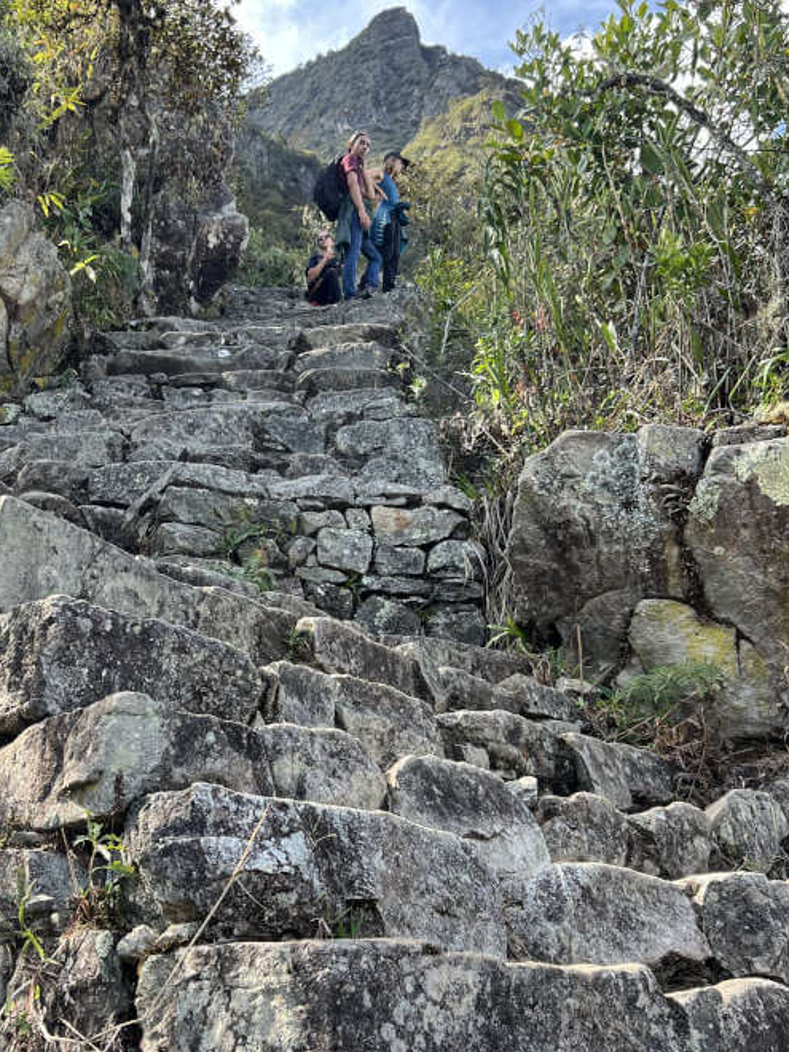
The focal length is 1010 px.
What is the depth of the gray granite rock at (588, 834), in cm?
285.0
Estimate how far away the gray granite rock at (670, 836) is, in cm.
297.9
